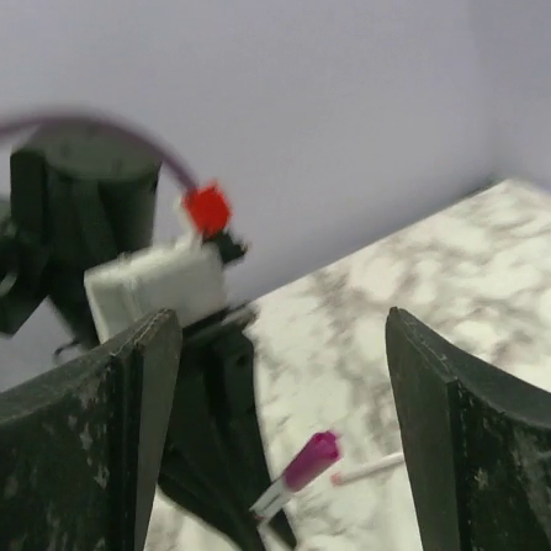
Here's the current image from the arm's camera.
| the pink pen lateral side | Right |
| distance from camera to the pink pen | 18 centimetres |
